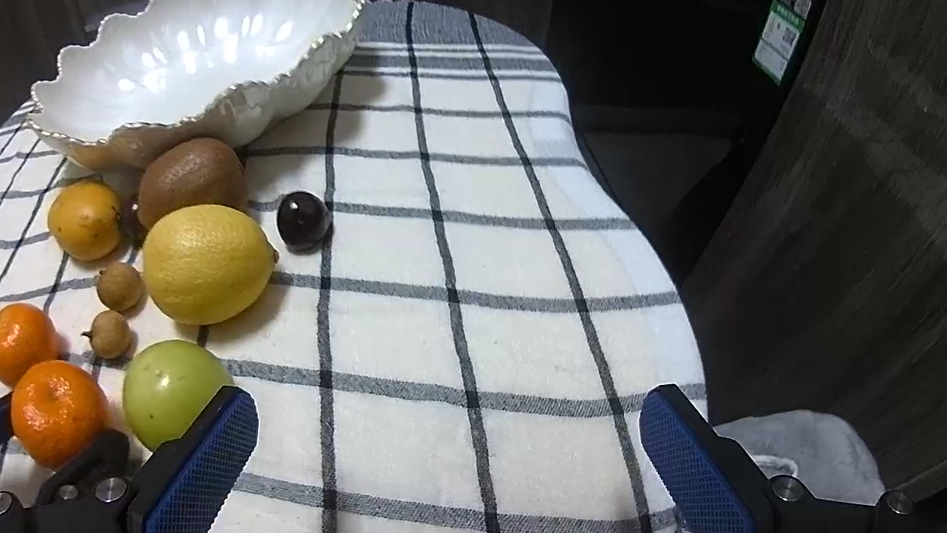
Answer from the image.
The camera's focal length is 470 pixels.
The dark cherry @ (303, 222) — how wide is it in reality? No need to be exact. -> approximately 0.03 metres
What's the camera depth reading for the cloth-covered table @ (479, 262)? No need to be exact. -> approximately 0.23 metres
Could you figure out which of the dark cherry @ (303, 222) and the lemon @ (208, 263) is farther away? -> the dark cherry
